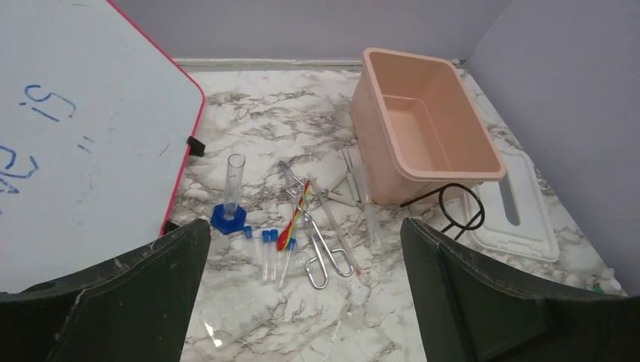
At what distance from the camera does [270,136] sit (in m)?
0.628

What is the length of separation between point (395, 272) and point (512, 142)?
537 mm

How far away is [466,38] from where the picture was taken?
3.044 feet

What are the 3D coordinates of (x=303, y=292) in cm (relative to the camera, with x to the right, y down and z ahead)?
(-3.1, 16.3, 49.6)

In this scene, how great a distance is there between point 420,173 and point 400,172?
31 millimetres

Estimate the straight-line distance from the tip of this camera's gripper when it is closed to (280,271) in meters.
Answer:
0.376

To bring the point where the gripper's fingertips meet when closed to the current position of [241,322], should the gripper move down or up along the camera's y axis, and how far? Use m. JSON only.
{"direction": "down", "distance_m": 0.172}

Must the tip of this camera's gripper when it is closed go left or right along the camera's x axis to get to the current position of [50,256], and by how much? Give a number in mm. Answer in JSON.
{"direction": "left", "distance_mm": 275}

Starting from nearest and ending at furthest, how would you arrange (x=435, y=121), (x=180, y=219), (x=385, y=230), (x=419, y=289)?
(x=419, y=289) < (x=180, y=219) < (x=385, y=230) < (x=435, y=121)

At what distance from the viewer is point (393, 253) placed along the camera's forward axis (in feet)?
1.893

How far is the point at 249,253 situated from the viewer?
501mm

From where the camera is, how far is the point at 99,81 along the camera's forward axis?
415 mm

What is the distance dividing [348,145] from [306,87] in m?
0.172

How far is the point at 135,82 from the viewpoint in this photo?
0.462 metres

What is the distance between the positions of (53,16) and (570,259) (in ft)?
3.186

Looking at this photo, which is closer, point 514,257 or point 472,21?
point 514,257

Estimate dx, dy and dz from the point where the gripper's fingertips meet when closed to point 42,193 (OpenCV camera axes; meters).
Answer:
(-0.286, -0.010, 0.189)

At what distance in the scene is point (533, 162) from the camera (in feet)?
2.818

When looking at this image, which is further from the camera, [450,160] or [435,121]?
[435,121]

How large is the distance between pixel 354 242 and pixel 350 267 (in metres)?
0.045

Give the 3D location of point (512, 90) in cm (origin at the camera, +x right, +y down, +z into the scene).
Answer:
(51.9, -25.8, 88.9)

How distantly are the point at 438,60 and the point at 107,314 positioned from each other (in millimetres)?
714

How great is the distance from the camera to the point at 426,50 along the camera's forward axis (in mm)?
910

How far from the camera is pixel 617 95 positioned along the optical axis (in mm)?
678

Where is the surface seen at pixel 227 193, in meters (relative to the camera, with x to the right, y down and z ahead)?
(-0.129, 0.012, 0.442)

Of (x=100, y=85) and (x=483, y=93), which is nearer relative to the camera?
(x=100, y=85)

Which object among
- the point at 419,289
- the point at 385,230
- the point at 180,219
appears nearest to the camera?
the point at 419,289
